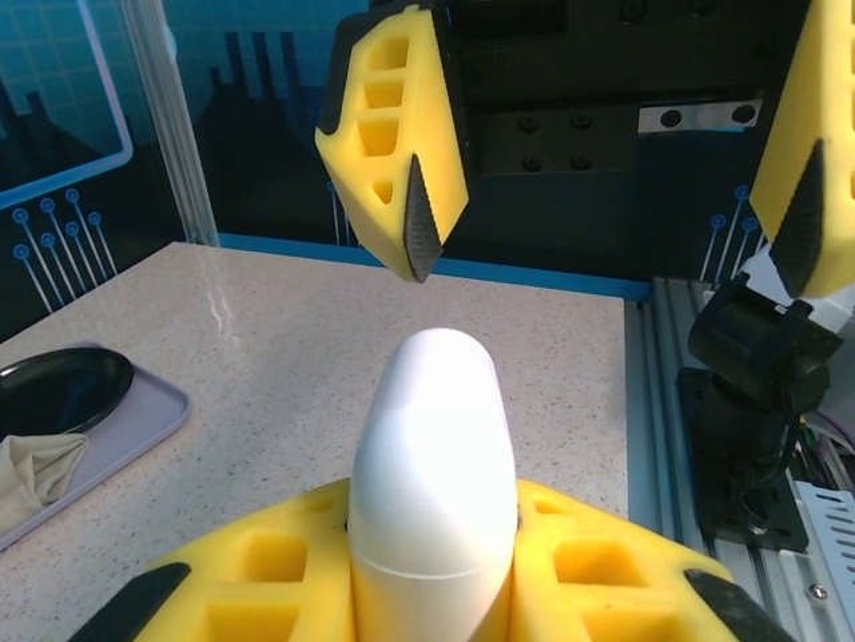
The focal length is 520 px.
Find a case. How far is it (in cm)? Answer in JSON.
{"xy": [432, 462], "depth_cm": 5.9}
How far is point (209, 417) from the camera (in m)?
0.49
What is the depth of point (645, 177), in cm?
65.0
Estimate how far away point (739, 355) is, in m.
0.37
